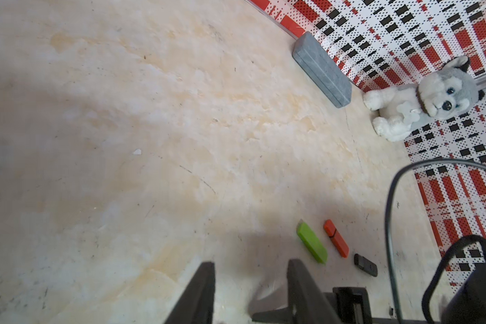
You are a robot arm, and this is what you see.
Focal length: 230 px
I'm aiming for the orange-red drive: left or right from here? right
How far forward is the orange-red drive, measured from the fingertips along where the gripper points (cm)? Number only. 19
